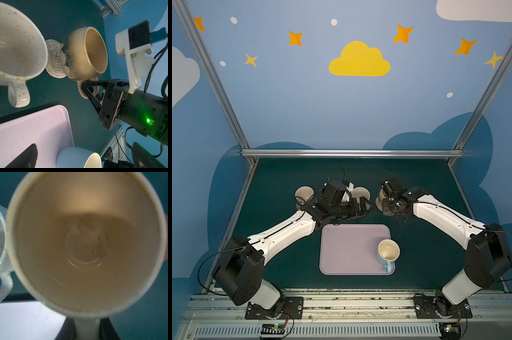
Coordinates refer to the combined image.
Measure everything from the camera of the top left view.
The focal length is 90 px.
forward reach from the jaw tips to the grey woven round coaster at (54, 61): 222 mm
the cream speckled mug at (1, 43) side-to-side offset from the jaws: left: 159 mm
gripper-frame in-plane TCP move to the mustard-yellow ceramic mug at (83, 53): left: 0 mm, up: 70 mm
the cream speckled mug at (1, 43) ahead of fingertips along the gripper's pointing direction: 144 mm
